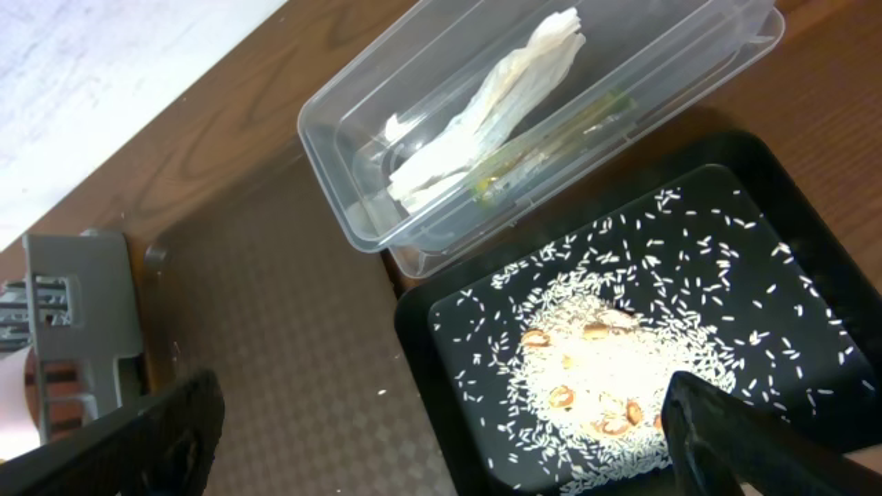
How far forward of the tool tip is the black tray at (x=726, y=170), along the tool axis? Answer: 22.1 centimeters.
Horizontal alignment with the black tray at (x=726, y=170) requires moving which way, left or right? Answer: Right.
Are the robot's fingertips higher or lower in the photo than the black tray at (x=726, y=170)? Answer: Lower.
